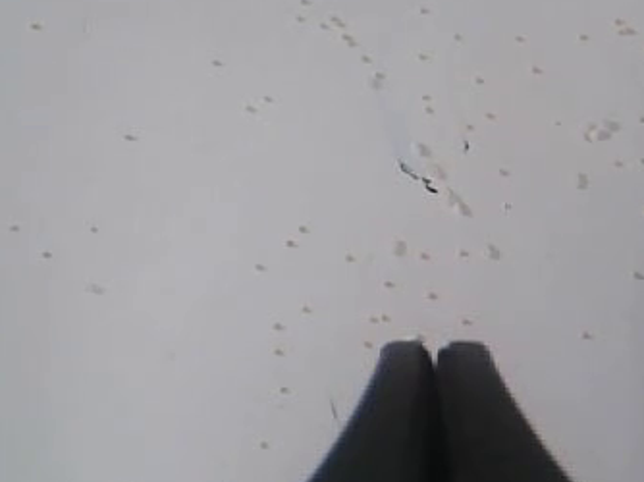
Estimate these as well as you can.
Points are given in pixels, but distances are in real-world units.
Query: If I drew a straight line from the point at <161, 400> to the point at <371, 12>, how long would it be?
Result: The distance from the point at <161, 400> to the point at <371, 12> is 12.6 centimetres.
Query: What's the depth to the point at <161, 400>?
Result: From where the picture was taken, the point at <161, 400> is about 27.9 centimetres away.
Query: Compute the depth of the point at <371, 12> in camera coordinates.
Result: The picture puts the point at <371, 12> at a depth of 27.6 centimetres.
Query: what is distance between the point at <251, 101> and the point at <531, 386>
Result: distance from the point at <251, 101> to the point at <531, 386> is roughly 11.5 centimetres
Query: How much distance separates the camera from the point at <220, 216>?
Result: The point at <220, 216> has a depth from the camera of 27.9 centimetres.
